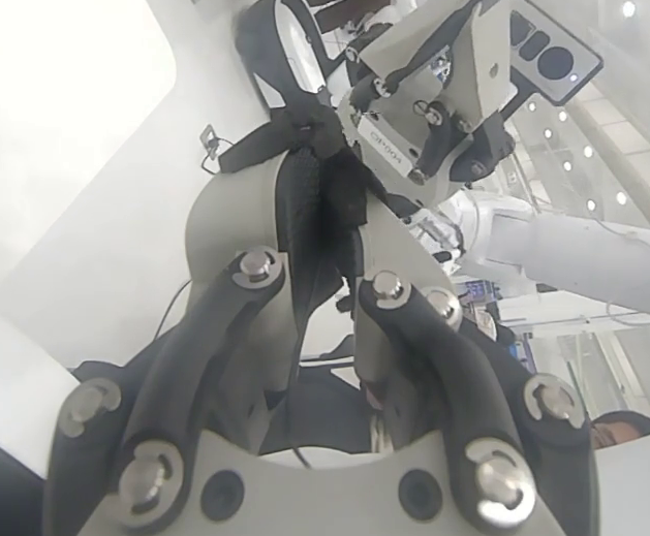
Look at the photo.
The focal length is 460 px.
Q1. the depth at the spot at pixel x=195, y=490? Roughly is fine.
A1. 7 cm.

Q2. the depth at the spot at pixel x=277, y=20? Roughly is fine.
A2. 201 cm.

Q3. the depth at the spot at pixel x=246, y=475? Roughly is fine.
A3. 7 cm.

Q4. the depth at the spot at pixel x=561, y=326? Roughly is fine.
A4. 502 cm.

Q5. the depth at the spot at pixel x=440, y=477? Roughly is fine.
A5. 7 cm.

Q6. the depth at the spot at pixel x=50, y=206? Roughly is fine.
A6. 37 cm.

